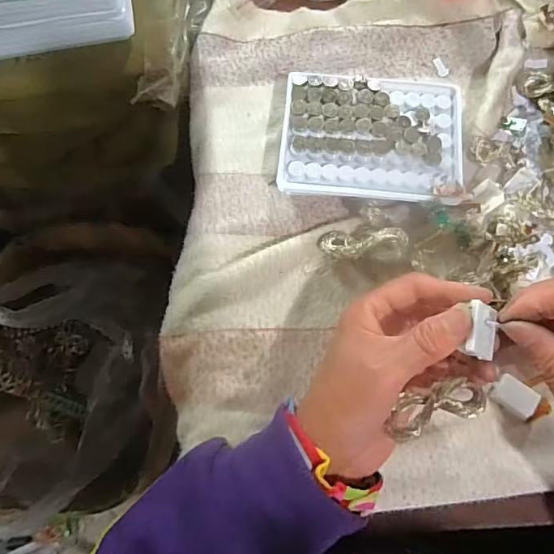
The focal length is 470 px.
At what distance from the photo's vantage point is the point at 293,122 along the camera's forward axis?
0.33 m

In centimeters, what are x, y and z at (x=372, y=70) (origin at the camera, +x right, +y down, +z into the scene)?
(8.0, -17.5, 36.5)

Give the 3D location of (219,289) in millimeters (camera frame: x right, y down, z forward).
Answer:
(-39, 5, 338)

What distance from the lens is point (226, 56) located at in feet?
1.20

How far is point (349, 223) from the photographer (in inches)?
13.22

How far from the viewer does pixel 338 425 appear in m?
0.25

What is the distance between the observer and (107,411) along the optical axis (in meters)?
0.78

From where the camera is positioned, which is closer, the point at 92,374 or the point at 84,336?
the point at 92,374

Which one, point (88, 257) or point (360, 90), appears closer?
point (360, 90)

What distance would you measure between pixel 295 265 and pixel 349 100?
127 millimetres

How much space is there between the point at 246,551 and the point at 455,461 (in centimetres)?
13.9

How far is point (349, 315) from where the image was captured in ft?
0.91

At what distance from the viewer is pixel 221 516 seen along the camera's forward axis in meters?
0.27

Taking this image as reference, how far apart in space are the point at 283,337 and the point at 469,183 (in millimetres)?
180

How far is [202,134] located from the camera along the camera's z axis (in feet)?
1.22

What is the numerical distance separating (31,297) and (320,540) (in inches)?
23.70

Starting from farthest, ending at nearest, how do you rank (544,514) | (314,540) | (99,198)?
(99,198) → (544,514) → (314,540)

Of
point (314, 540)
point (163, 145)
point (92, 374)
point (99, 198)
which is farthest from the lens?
point (99, 198)

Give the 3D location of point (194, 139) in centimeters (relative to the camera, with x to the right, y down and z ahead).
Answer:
(-6.6, -11.5, 37.7)

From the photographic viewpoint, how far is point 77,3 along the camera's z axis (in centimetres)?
30.1

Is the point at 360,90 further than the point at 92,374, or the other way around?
the point at 92,374

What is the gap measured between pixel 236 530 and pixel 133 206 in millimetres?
777

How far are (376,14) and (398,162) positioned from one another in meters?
0.15
